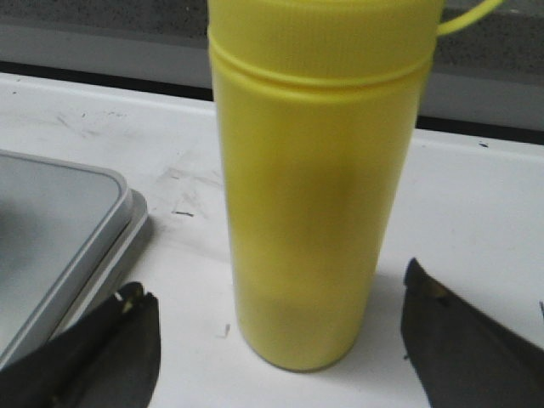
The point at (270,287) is 58mm above the work surface.
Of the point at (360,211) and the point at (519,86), the point at (360,211) is higher.
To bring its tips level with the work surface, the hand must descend 90mm.
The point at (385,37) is 154mm above the work surface.
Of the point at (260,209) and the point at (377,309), the point at (377,309) is lower.
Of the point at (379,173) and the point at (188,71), the point at (188,71) is lower.
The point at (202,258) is 0mm above the work surface.
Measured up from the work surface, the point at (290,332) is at 31mm.
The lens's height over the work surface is 192mm.
